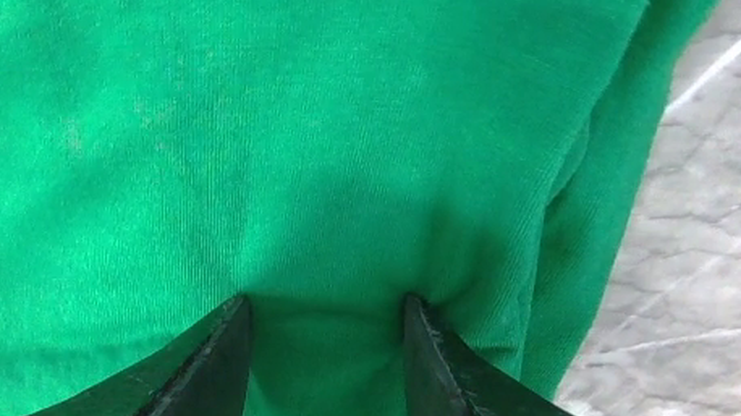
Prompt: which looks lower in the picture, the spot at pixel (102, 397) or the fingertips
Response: The spot at pixel (102, 397).

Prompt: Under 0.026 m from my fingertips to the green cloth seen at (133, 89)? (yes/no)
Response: No.

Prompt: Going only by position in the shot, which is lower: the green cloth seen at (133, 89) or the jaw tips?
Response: The jaw tips.

